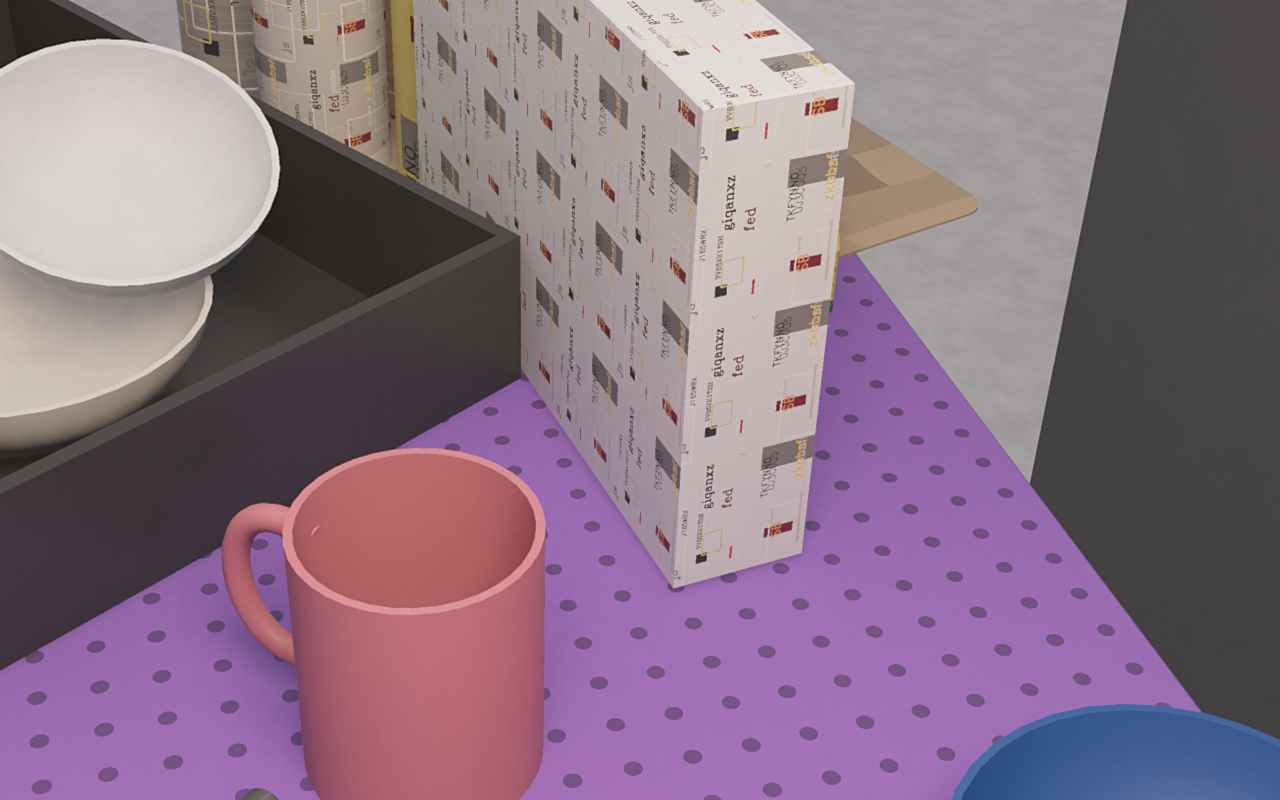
In this picture, how far from the camera is the bowl @ column 128, row 168? Report lengths in millimetres. -> The depth is 838 millimeters.
I want to know how far the box @ column 656, row 243 is from the camera. Report lengths in millimetres. -> I'd say 670 millimeters.
At what distance from the camera does the spot at pixel column 344, row 27 appear? Report lengths in millimetres. -> I'd estimate 931 millimeters.
distance from camera to the mug @ column 408, row 667? Report lengths in millimetres. -> 579 millimeters or so.
Is it the spot at pixel column 745, row 194 or the spot at pixel column 617, row 469 that's farther from the camera? -> The spot at pixel column 617, row 469 is the farther one.
